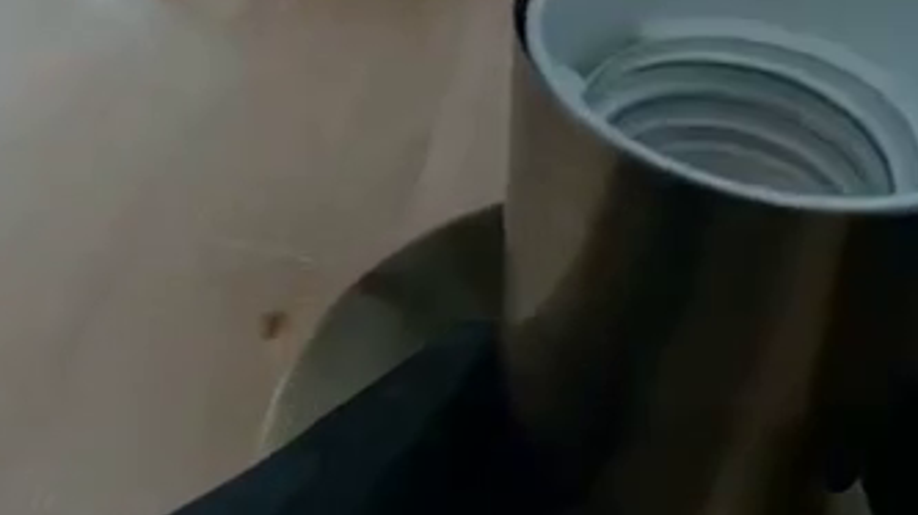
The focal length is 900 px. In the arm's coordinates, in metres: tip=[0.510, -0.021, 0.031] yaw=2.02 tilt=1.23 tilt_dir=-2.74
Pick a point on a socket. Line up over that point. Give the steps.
Socket: at (770, 114)
Where the gripper would land: (667, 360)
Gap right in the image ≈ 0.005 m
Gap up in the image ≈ 0.006 m
Image right, in the arm's axes = (cos(yaw), sin(yaw)) = (cos(2.02), sin(2.02)) = (-0.434, 0.901)
Image up, in the arm's axes = (-sin(yaw), cos(yaw)) = (-0.901, -0.434)
Move = gap right × image right + gap up × image up = 0.005 × (-0.434, 0.901) + 0.006 × (-0.901, -0.434) = (-0.008, 0.002) m
New position = tip + move = (0.510, -0.021) + (-0.008, 0.002) = (0.502, -0.019) m
Length of the move = √((-0.008)² + 0.002²) = 0.008 m
Lined up before moving (within 0.02 m)? 0.008 < 0.02, so yes
